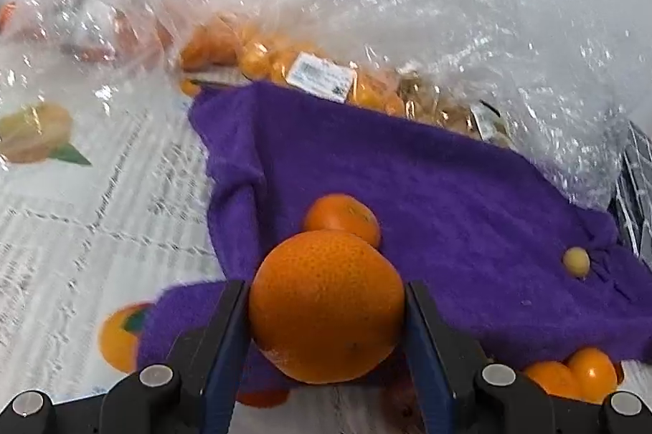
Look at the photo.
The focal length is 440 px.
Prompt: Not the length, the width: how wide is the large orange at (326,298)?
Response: 0.039 m

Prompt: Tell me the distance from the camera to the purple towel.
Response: 0.322 m

